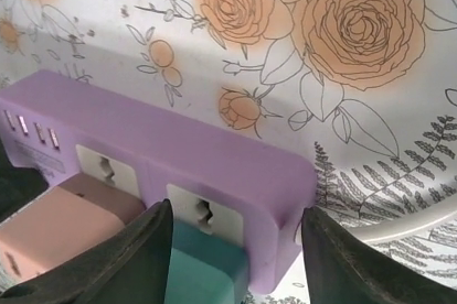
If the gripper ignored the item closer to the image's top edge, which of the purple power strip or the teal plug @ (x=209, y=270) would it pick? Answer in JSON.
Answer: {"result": "the teal plug"}
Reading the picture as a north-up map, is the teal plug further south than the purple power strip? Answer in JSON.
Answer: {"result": "yes"}
